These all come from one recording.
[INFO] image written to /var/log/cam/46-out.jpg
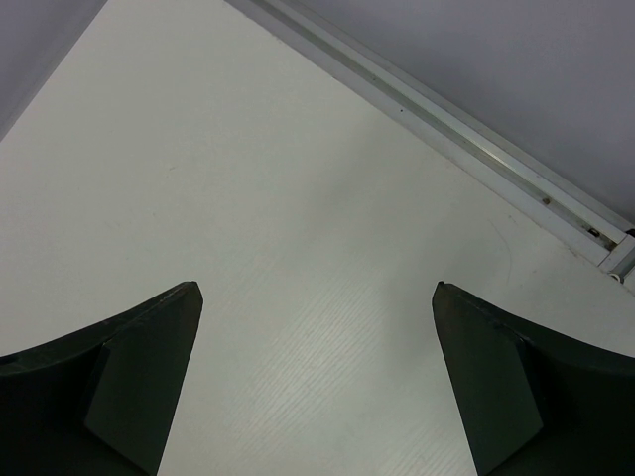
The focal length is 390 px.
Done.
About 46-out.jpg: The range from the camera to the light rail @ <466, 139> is 348 mm.
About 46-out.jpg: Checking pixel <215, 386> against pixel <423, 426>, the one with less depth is pixel <423, 426>.
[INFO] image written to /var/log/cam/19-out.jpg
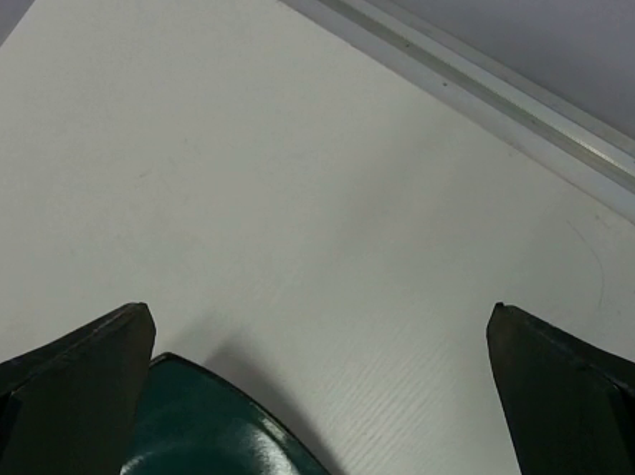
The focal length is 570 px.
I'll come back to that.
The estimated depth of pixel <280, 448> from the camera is 335 mm.
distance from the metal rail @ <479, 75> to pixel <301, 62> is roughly 129 mm
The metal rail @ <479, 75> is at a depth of 390 mm.
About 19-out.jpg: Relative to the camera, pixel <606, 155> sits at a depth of 350 mm.
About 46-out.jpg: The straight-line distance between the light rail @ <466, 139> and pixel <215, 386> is 323 mm.
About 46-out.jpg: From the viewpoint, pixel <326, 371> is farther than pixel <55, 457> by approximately 264 mm.
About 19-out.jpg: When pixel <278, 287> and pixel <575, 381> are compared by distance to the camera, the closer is pixel <575, 381>.
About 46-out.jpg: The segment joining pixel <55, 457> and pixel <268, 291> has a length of 290 mm.
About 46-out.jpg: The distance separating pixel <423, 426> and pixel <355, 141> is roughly 249 mm.
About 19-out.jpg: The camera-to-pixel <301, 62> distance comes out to 421 mm.
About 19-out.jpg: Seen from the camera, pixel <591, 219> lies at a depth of 329 mm.
